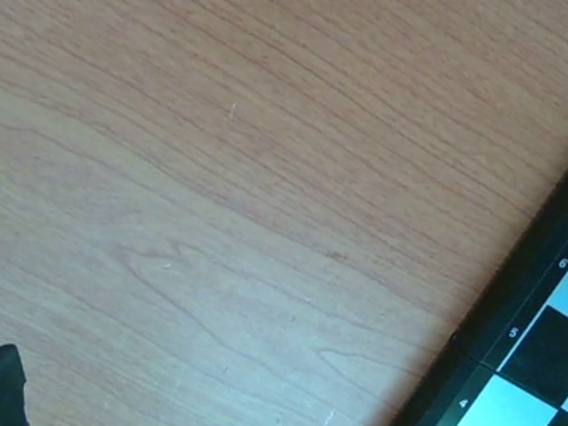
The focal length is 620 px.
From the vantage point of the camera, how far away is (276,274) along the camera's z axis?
0.23 meters

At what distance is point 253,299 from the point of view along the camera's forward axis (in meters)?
0.24

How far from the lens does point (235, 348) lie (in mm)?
242

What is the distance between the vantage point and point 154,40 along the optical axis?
0.680 ft

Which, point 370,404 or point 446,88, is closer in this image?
point 446,88

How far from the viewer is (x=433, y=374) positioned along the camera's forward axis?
0.25 meters

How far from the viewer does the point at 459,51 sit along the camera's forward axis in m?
0.22

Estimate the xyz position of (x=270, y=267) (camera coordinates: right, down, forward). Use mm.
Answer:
(-5, 20, 234)

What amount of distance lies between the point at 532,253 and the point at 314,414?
0.346 feet

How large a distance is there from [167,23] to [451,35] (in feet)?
0.33

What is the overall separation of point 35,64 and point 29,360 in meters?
0.11

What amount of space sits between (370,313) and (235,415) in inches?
2.60

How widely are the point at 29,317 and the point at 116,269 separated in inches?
1.41

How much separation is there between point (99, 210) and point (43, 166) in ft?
0.08

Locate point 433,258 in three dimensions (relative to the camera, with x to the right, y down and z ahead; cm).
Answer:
(5.8, 1.7, 23.9)

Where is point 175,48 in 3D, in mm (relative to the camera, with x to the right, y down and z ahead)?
(-37, -56, 209)

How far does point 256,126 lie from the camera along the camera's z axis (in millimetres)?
219

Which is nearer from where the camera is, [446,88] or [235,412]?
[446,88]

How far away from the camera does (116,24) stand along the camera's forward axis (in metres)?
0.20

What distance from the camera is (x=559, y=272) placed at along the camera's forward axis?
0.23m

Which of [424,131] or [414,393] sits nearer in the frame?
[424,131]
